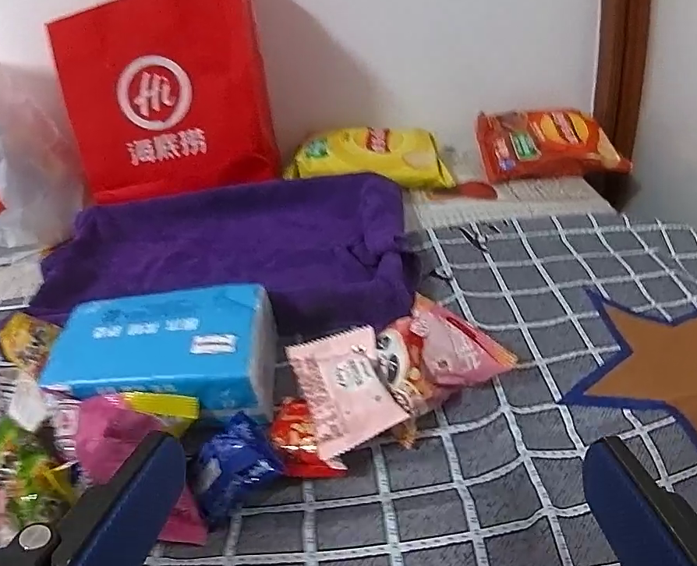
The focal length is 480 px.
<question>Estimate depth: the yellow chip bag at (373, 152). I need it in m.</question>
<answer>0.542 meters.</answer>
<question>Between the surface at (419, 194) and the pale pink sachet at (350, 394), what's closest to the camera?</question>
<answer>The pale pink sachet at (350, 394).</answer>
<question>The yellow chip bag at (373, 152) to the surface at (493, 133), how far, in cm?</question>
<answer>15.7 centimeters.</answer>
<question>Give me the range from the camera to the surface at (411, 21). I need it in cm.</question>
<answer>53.9 centimeters.</answer>
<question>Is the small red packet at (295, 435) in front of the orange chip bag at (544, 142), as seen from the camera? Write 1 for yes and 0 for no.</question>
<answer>1</answer>
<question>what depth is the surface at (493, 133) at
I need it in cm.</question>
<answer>56.5 centimeters.</answer>
